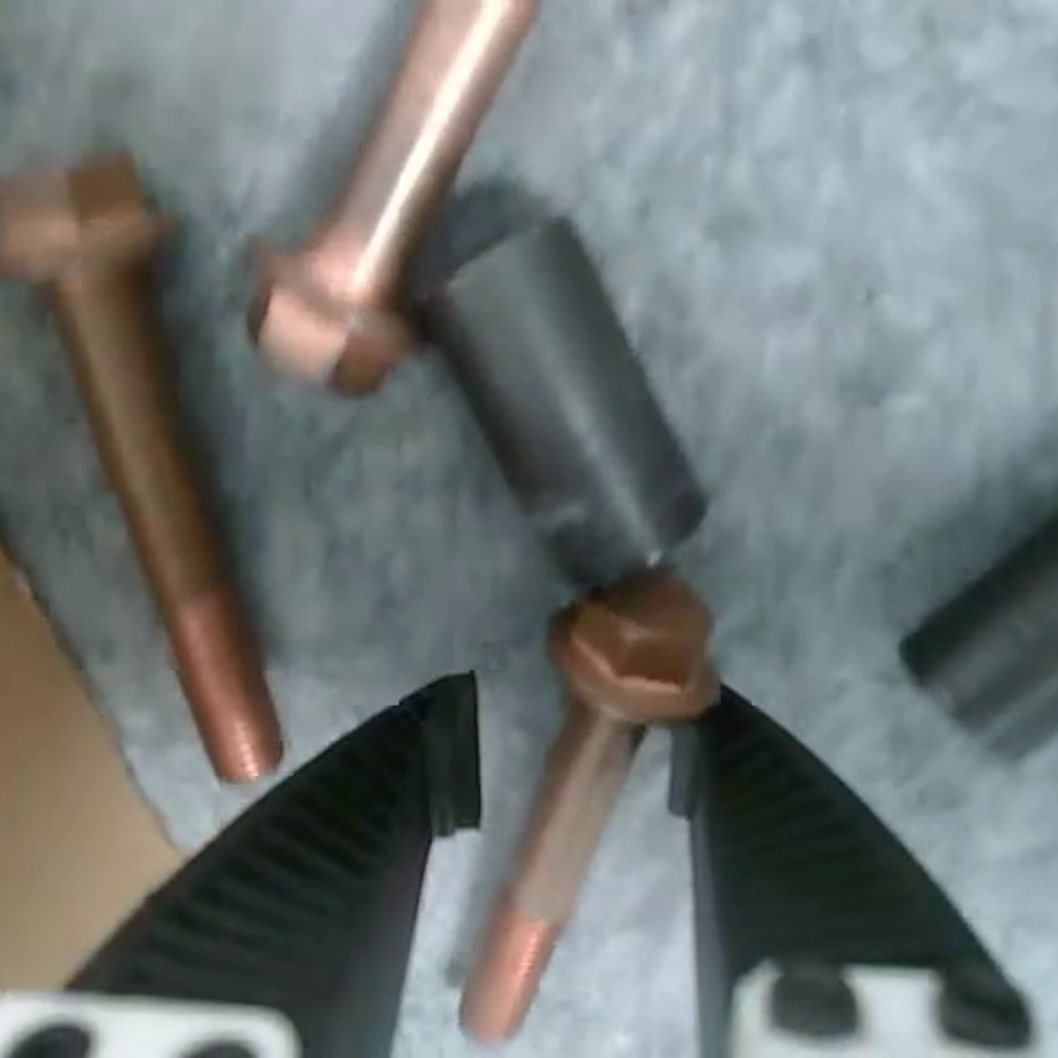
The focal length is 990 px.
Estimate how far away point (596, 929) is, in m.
0.14
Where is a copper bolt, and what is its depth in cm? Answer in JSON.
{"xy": [567, 827], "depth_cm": 12.3}
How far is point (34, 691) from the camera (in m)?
0.12
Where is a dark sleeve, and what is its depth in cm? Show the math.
Pixel: (563, 406)
Edges: (487, 252), (654, 565)
Span in pixels = √((654 − 487)² + (565 − 252)²) = 355 px
Actual span ≈ 3.5 cm
Depth = focal length × actual span ÷ span in pixels = 990 × 3.5 ÷ 355 = 9.8 cm
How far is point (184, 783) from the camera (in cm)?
13.7
